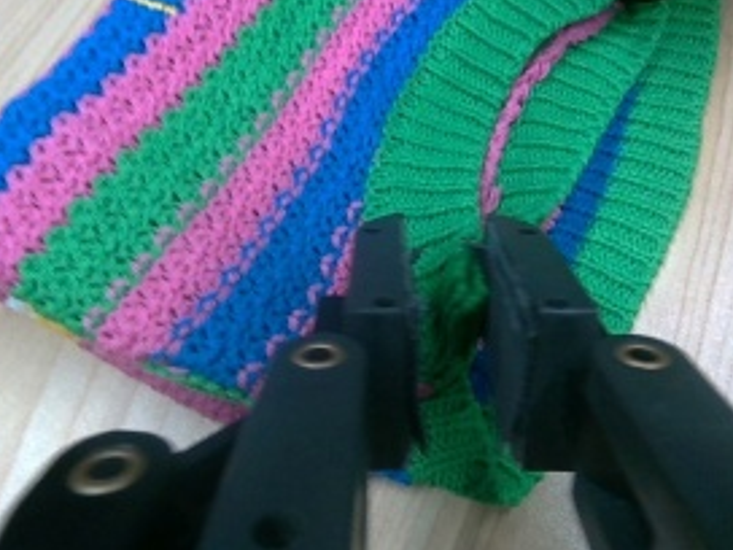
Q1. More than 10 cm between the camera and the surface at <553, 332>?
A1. No

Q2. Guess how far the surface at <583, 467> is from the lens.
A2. 7.6 cm

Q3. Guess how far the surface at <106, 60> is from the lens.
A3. 12.4 cm

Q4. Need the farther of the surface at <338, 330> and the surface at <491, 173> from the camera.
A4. The surface at <491, 173>

